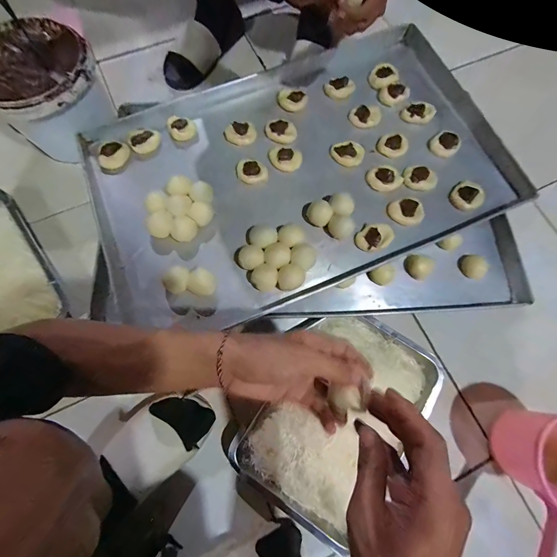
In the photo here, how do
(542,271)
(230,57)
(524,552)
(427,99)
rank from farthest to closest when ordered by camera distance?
1. (230,57)
2. (542,271)
3. (427,99)
4. (524,552)

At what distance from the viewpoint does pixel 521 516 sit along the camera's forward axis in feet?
1.463

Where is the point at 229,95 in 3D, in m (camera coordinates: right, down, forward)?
(-0.096, -0.361, 0.548)

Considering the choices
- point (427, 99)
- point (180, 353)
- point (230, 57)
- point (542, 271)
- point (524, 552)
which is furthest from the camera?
point (230, 57)

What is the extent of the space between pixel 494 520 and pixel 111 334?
0.660 metres

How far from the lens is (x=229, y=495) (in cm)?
46.8

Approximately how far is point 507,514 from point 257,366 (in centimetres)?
55.4

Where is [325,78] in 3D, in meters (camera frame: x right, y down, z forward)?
(0.096, -0.409, 0.568)

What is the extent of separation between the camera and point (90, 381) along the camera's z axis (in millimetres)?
257

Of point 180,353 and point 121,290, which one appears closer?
point 180,353

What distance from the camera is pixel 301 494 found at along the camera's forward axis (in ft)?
1.406

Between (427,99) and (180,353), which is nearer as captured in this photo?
(180,353)

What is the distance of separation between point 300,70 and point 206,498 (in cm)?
81.6

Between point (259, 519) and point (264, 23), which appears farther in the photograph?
point (264, 23)

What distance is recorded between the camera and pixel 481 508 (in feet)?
1.574

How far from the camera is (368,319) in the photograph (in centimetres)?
53.1

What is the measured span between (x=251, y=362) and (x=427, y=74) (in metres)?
0.674

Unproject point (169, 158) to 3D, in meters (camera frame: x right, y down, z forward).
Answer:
(-0.207, -0.227, 0.525)

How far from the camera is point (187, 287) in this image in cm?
43.2

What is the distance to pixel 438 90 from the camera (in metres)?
0.558

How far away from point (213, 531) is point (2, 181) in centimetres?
85.6

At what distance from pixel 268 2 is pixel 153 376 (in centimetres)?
100.9

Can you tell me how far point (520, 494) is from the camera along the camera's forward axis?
45.8 centimetres
